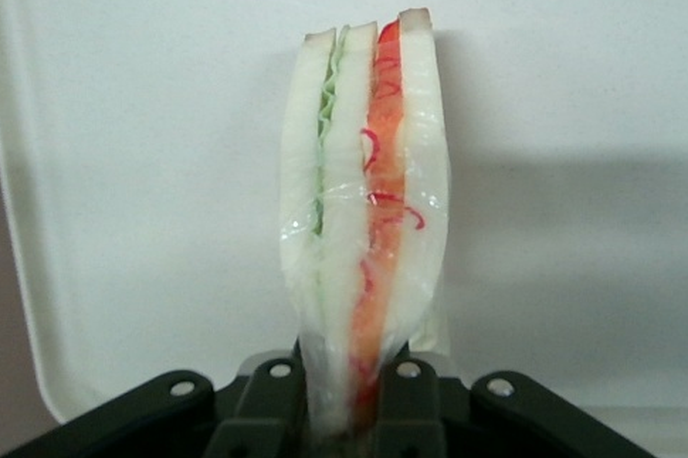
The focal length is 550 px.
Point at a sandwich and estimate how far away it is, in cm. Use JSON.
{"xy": [362, 214], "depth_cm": 13.9}
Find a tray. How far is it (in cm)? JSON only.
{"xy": [656, 16], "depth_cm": 21.9}
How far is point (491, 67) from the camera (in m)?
0.229
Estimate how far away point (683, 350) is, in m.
0.239
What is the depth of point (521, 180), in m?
0.235
